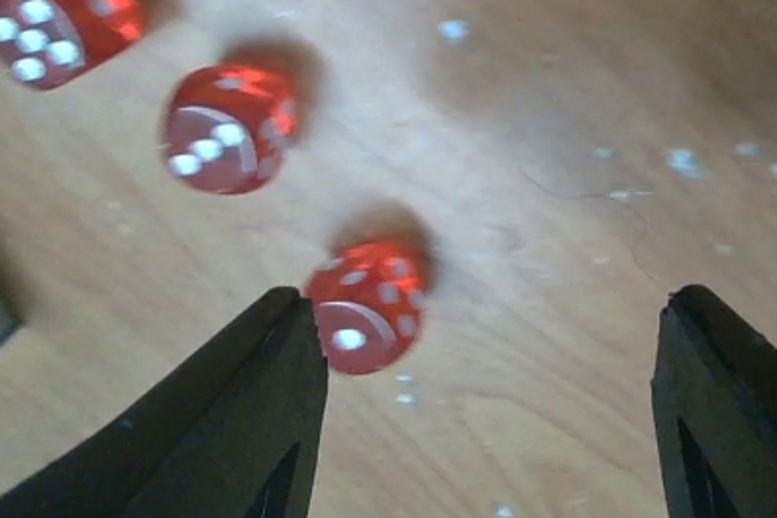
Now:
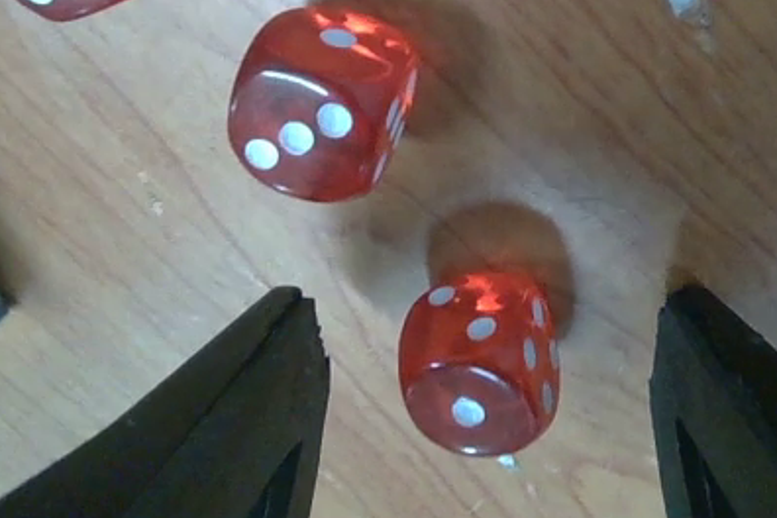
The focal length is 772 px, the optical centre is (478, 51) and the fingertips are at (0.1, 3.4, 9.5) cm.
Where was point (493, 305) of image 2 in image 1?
[367, 265]
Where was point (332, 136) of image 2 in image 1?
[228, 147]
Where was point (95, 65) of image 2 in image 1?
[72, 123]
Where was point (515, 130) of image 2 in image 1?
[364, 137]
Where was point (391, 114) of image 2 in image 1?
[268, 129]
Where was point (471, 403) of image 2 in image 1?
[350, 334]
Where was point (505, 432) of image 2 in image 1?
[378, 352]
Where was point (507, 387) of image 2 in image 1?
[373, 316]
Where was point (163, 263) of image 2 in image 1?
[134, 273]
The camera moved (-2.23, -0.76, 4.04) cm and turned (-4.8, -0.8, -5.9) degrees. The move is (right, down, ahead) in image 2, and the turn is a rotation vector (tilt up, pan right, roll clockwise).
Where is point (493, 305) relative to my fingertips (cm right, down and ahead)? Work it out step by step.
Match in image 1: (367, 265)
Lens distortion: small
Without the rotation = (367, 265) rotated by (4.8, 0.8, 5.9) degrees = (362, 185)
Parallax in x = 362 − 493 = -131 px
Pixels from centre = 362 − 478 = -116 px
Depth = (focal length × move right − pixels from centre × move ahead) ÷ parallax = (772 × (-2.23) − (-116) × 4.04) ÷ (-131) = (-1721.56 − (-468.64)) ÷ (-131) = -1252.92 ÷ (-131) = 9.6 cm
Right of the camera = (x − centre x) × depth ÷ focal length = (493 − 478) × 9.6 ÷ 772 = 0.2 cm
Down from the camera = (y − centre y) × depth ÷ focal length = (305 − 51) × 9.6 ÷ 772 = 3.2 cm
From the fingertips = (right, down, depth) − fingertips = (0.2, 3.2, 9.6) − (0.1, 3.4, 9.5) = (0.1, -0.2, 0.1) cm
Between the fingers? yes
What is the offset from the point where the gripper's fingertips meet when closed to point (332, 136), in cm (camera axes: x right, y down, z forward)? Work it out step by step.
Match in image 1: (228, 147)
Lens distortion: small
Without the rotation = (228, 147) rotated by (4.8, 0.8, 5.9) degrees = (236, 56)
Parallax in x = 236 − 332 = -96 px
Pixels from centre = 236 − 478 = -242 px
Depth = (focal length × move right − pixels from centre × move ahead) ÷ parallax = (772 × (-2.23) − (-242) × 4.04) ÷ (-96) = (-1721.56 − (-977.68)) ÷ (-96) = -743.88 ÷ (-96) = 7.7 cm
Right of the camera = (x − centre x) × depth ÷ focal length = (332 − 478) × 7.7 ÷ 772 = -1.5 cm
Down from the camera = (y − centre y) × depth ÷ focal length = (136 − 51) × 7.7 ÷ 772 = 0.8 cm
From the fingertips = (right, down, depth) − fingertips = (-1.5, 0.8, 7.7) − (0.1, 3.4, 9.5) = (-1.6, -2.6, -1.8) cm
Between the fingers? no
